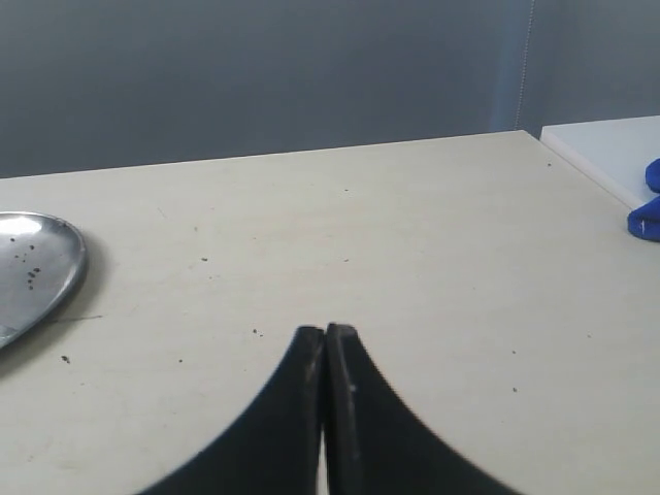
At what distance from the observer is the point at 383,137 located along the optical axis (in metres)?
0.97

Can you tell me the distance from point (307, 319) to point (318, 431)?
12.77 inches

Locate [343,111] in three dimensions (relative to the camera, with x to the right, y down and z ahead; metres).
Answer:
(0.028, -0.212, 0.948)

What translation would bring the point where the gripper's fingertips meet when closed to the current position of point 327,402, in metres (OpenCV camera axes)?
(0.000, 0.002, -0.023)

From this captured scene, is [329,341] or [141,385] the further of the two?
[141,385]

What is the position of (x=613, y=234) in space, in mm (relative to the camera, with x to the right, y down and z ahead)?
(265, 9, 478)

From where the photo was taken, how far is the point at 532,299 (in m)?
0.41

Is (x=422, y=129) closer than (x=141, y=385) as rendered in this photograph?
No

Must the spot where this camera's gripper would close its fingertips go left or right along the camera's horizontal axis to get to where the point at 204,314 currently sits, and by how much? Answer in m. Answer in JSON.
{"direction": "left", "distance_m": 0.100}

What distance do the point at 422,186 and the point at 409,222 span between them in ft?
0.26

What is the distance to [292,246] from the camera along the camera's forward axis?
48.7 centimetres

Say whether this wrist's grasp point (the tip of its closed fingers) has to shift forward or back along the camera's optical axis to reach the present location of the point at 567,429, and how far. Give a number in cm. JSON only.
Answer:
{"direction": "forward", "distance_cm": 18.8}

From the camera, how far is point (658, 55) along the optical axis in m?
0.88

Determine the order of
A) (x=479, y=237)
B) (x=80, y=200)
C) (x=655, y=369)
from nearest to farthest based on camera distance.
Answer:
(x=655, y=369) → (x=479, y=237) → (x=80, y=200)

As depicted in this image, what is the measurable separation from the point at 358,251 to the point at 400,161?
19.9 centimetres

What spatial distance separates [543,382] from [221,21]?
0.75 metres

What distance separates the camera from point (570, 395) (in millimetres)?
329

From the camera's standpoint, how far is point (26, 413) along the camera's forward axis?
1.110 ft

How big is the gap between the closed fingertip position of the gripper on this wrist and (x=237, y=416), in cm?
23.3

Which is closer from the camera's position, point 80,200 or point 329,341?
point 329,341

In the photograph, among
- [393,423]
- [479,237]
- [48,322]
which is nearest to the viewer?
[393,423]

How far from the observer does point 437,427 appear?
31.4cm

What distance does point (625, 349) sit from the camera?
0.36 meters

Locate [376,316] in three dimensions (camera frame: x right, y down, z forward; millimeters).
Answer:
(38, 71, 400)

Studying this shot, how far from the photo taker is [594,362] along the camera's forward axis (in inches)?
13.79

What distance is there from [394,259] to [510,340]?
0.13 meters

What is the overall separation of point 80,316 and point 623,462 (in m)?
0.39
